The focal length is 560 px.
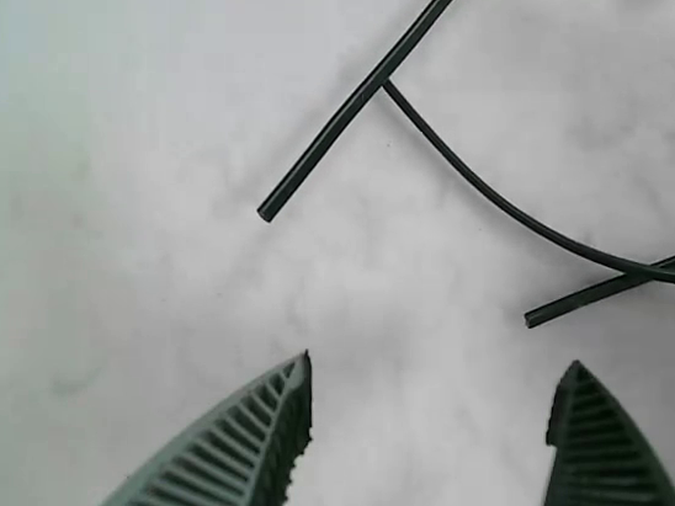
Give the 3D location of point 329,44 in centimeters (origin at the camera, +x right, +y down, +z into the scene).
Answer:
(-0.2, -6.2, 16.9)

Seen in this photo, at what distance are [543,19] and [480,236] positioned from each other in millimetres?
66

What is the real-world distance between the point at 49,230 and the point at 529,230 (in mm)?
142

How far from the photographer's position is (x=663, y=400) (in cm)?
15.1

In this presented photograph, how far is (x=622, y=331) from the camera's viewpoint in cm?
15.4

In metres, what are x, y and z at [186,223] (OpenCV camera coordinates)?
(-0.045, -0.009, 0.167)

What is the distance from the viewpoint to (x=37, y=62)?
0.580ft

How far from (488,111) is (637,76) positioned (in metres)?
0.042

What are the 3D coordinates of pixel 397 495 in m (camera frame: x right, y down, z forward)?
(0.016, 0.067, 0.153)

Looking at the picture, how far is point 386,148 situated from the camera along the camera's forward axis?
164 mm

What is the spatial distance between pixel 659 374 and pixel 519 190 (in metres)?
0.062

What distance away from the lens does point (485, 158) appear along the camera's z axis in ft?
0.531

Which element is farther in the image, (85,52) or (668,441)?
(85,52)

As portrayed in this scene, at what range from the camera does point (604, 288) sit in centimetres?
15.2

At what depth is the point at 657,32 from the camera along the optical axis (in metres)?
0.162

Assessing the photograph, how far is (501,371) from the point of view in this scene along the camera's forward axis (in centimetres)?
15.5

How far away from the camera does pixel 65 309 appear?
0.167m

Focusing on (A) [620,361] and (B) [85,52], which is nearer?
(A) [620,361]

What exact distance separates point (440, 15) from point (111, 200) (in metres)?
0.112

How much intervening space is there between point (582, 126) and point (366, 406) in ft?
0.328
